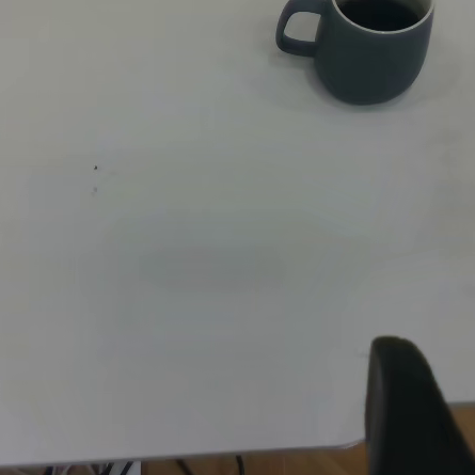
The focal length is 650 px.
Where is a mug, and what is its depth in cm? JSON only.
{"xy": [373, 40], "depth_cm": 49.6}
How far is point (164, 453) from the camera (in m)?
0.450
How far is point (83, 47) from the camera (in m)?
0.602
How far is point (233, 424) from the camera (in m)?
0.457
